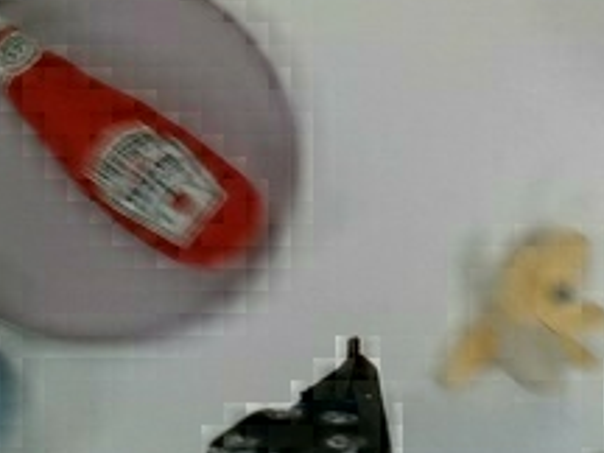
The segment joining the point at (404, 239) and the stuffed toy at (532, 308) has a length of 10 centimetres.
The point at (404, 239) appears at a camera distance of 57 centimetres.
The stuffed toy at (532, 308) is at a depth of 56 centimetres.
